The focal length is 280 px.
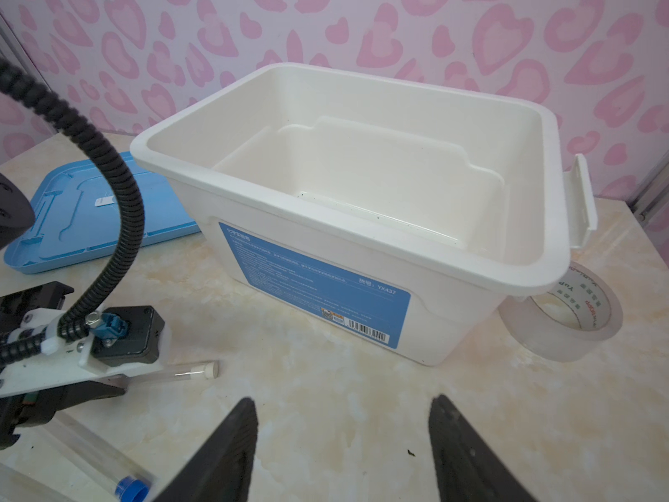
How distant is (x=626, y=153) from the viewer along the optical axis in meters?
0.426

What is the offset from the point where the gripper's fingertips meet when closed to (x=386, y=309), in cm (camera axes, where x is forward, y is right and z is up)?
(13.8, 4.2, 0.5)

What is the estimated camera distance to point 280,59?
0.474 m

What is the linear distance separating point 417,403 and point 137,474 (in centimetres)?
24.7

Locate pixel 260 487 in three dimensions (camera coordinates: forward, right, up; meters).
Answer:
(0.228, -0.060, -0.179)

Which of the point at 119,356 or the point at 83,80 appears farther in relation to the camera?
the point at 83,80

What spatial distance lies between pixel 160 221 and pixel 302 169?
0.736 feet

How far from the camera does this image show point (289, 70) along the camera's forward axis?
355 millimetres

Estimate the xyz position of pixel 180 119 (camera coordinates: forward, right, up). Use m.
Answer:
(0.261, -0.141, 0.113)

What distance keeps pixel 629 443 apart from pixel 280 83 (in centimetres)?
50.0

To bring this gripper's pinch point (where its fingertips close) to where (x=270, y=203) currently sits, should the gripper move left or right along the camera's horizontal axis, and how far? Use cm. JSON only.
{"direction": "left", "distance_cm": 4.3}

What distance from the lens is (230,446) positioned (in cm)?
7.3

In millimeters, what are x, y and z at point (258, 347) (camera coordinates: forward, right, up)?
(304, -81, -97)

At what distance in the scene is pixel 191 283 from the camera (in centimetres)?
35.9

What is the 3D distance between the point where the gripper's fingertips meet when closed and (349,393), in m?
0.194

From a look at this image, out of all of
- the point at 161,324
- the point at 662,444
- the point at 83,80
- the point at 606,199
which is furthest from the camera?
the point at 83,80

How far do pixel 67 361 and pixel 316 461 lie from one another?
19.1 cm

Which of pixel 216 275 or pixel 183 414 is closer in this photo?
pixel 183 414

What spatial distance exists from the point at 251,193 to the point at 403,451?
0.767 ft

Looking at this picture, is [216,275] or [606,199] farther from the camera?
[606,199]

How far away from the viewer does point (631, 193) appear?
1.517 ft

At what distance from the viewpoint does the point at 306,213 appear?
0.176m

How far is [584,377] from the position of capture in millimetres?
273

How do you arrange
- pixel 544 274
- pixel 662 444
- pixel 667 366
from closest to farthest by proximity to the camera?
pixel 544 274 → pixel 662 444 → pixel 667 366

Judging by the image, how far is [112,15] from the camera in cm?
49.8

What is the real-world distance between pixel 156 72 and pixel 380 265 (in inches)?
24.02

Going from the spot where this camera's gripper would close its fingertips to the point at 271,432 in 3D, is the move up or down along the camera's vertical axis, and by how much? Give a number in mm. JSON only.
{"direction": "down", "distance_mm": 101}
